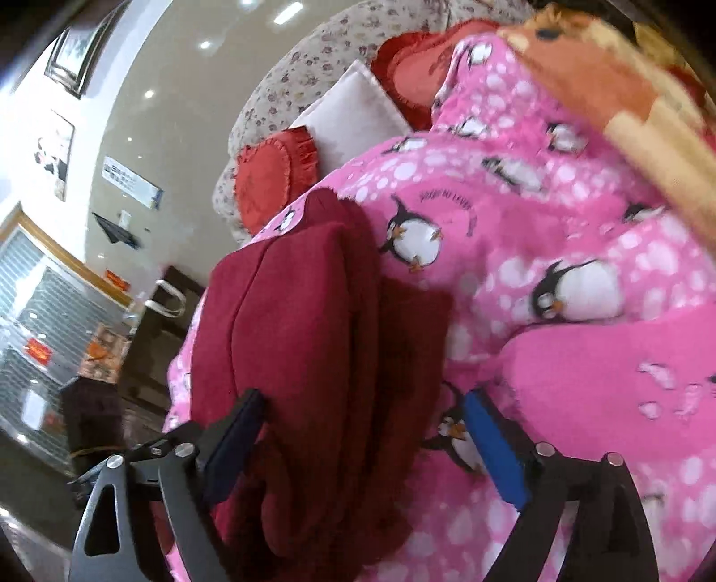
Looking through the camera, the bare quilt at 560,381 is about 9.5cm away.
Along the optical axis, pixel 401,260 is offset behind pixel 381,468 by 4.2cm.
Pixel 383,309 lies at roughly 15.5cm from the camera.
The segment joining the bare quilt at 560,381 and pixel 180,300 has a length of 200.7cm.
Pixel 369,241 sits 17.1cm from the camera.
The vector from pixel 401,260 to pixel 435,507 has a length of 14.2cm.
In the real scene, pixel 369,241 and pixel 296,93 are separated by 77.2cm, point to point.
